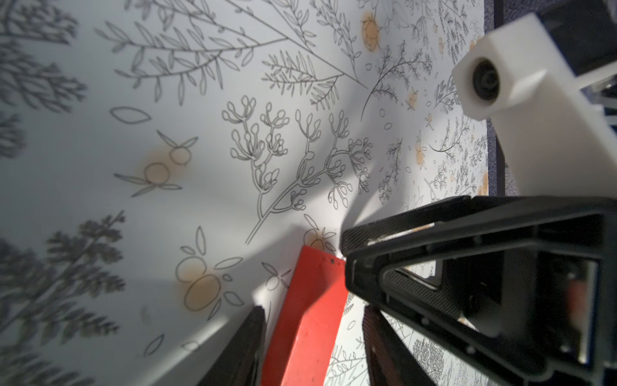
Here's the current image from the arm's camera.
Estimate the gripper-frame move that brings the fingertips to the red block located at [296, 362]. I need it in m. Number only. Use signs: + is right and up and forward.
[-0.007, -0.018, -0.009]
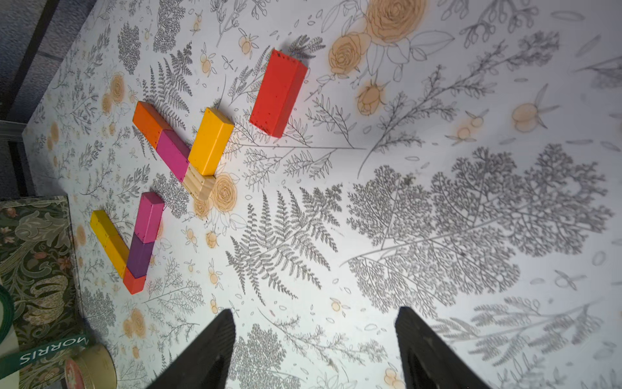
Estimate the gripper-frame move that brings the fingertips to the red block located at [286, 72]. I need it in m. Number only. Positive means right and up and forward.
[-0.024, +0.093, +0.140]
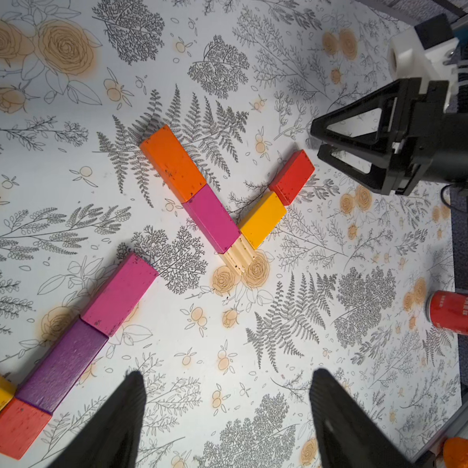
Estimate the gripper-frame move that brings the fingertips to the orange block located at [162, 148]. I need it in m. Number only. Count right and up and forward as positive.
[-0.054, +0.045, +0.175]
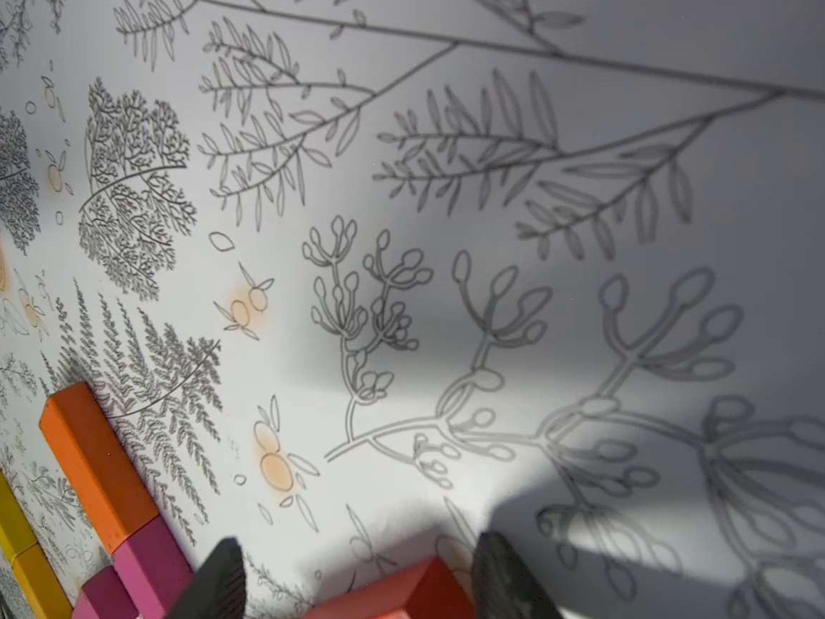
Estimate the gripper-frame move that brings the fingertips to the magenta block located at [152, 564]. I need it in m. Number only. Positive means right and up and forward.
[-0.076, -0.075, +0.052]
